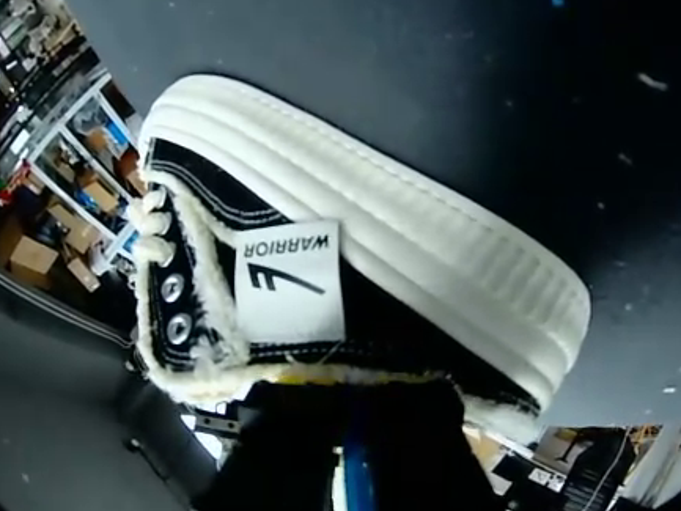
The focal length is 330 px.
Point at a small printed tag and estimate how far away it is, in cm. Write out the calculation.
Position in the image: (288, 294)
Edge pixels: (285, 225), (291, 343)
Span in pixels = sqrt((291 - 285)^2 + (343 - 225)^2) = 118 px
Actual span ≈ 3.5 cm
Depth = focal length * actual span / span in pixels = 330 * 3.5 / 118 = 9.8 cm
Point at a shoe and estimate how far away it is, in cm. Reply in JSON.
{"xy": [456, 297], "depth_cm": 8.3}
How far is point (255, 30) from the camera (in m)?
0.092
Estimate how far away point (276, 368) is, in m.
0.085
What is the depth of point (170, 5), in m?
0.108
